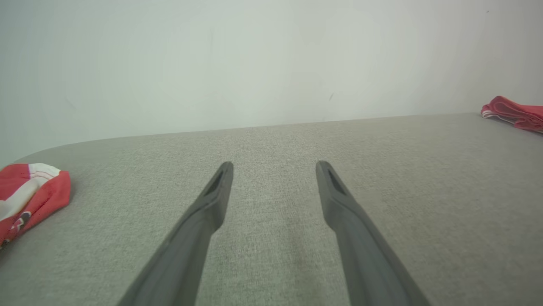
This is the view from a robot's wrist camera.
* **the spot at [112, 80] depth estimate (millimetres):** 407
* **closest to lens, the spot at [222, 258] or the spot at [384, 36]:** spot at [222, 258]
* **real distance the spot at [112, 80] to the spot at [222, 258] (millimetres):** 463
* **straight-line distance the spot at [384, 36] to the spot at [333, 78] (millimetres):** 141
